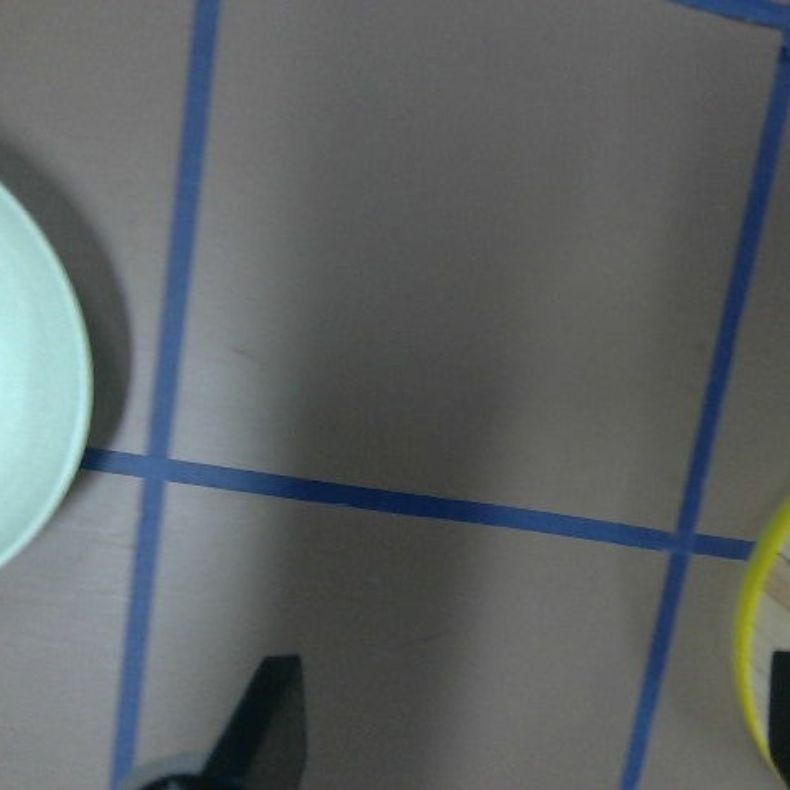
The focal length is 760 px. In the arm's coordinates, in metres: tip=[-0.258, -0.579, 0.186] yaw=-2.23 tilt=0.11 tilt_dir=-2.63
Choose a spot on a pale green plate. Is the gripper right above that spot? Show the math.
Pale green plate: at (15, 354)
Going straight down, the gripper lands at: (458, 463)
Gap right in the image ≈ -0.183 m
Gap up in the image ≈ 0.055 m
Image right, in the arm's axes = (cos(yaw), sin(yaw)) = (cos(-2.23), sin(-2.23)) = (-0.612, -0.790)
Image up, in the arm's axes = (-sin(yaw), cos(yaw)) = (0.790, -0.612)
Move = gap right · image right + gap up · image up = -0.183 · (-0.612, -0.790) + 0.055 · (0.790, -0.612) = (0.155, 0.111) m
New position = tip + move = (-0.258, -0.579) + (0.155, 0.111) = (-0.103, -0.468) m
Length of the move = √(0.155² + 0.111²) = 0.191 m
Lined up (within 0.02 m)? 0.191 ≥ 0.02, so no
